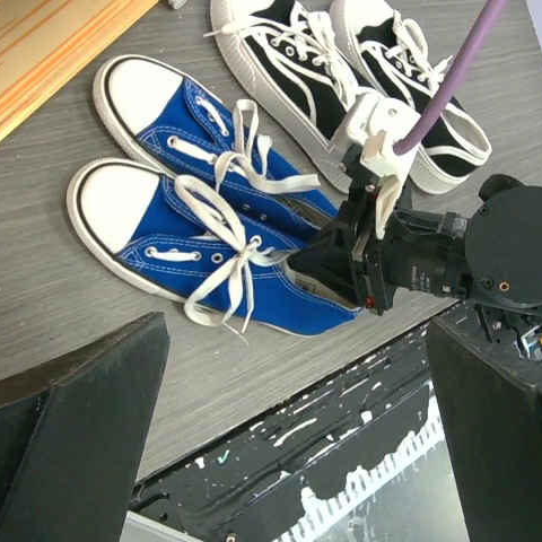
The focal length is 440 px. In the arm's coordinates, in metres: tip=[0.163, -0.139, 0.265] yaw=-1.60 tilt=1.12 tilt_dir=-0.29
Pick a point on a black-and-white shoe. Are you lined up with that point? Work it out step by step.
Black-and-white shoe: pixel (278, 47)
Going straight down, the gripper lands at: (151, 335)
Gap right in the picture: about 0.085 m
Gap up in the picture: about 0.268 m
Picture right, in the arm's axes = (cos(yaw), sin(yaw)) = (cos(-1.60), sin(-1.60)) = (-0.029, -1.000)
Picture up, in the arm's axes = (-sin(yaw), cos(yaw)) = (1.000, -0.029)
Move = gap right * picture right + gap up * picture up = 0.085 * (-0.029, -1.000) + 0.268 * (1.000, -0.029) = (0.266, -0.093) m
Target = tip + move = (0.163, -0.139) + (0.266, -0.093) = (0.429, -0.232) m
Length of the move = sqrt(0.266^2 + (-0.093)^2) = 0.282 m
Lined up (within 0.02 m)? 0.282 >= 0.02, so no
